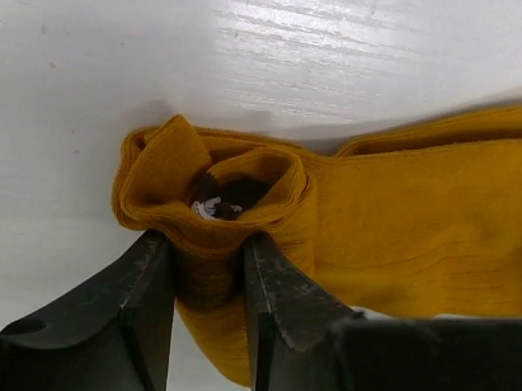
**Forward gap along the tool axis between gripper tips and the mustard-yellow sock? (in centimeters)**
1.4

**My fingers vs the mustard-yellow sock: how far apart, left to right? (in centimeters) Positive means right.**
9.3

